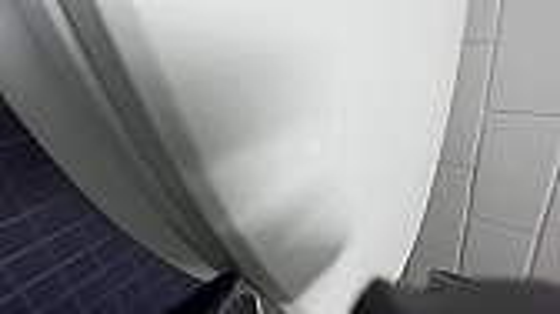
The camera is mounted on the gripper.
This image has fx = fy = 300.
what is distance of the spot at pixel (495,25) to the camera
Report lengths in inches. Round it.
12 inches
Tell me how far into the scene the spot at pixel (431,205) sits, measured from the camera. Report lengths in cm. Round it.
43 centimeters
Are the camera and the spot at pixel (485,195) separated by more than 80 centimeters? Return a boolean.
False
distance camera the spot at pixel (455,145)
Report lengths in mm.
382 millimeters
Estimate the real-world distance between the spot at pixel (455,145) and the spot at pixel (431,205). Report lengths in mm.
98 millimeters
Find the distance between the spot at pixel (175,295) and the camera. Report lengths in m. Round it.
0.65 meters
